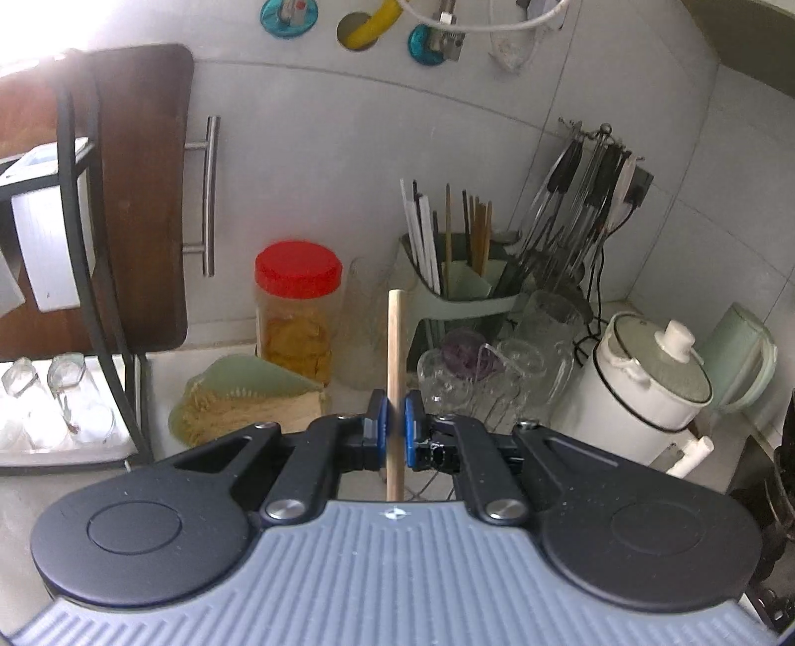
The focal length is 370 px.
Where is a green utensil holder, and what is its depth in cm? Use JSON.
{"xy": [467, 293], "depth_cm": 47.6}
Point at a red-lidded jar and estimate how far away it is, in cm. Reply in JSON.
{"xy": [297, 303], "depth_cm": 36.8}
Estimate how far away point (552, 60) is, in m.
0.413
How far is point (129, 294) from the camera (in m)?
0.292
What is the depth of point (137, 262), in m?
0.287
